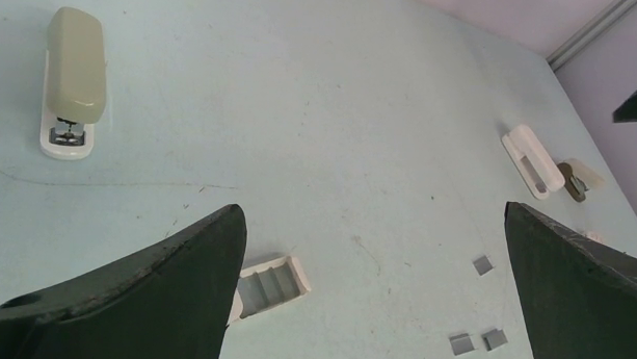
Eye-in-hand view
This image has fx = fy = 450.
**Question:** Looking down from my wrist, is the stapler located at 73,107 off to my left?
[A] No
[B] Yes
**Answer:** B

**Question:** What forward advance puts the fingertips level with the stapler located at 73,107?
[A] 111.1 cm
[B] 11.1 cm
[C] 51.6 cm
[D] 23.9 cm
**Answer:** B

